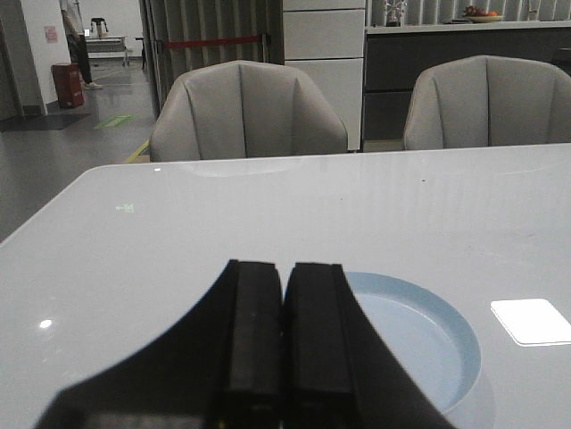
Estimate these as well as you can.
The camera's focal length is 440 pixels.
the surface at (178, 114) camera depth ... 105.3 centimetres.
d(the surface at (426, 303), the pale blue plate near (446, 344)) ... 4.7 centimetres.
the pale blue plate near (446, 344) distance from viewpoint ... 37.3 centimetres.
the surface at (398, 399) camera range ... 6.9 centimetres.
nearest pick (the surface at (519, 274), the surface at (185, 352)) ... The surface at (185, 352).
